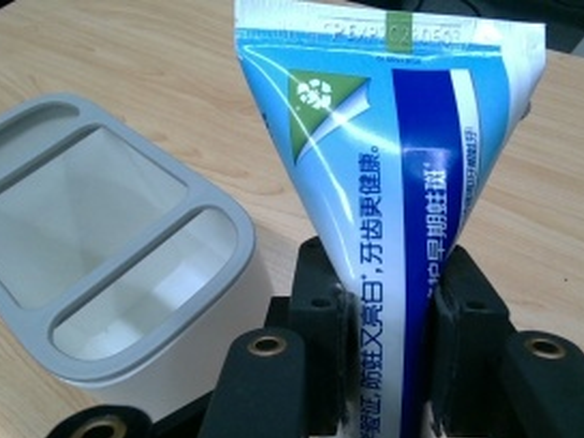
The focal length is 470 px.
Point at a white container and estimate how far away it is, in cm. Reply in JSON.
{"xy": [99, 241], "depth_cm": 19.8}
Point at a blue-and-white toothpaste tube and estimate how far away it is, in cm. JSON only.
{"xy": [389, 91], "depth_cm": 8.2}
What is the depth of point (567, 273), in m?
0.262
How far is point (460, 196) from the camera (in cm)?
8.4
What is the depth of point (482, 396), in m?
0.079
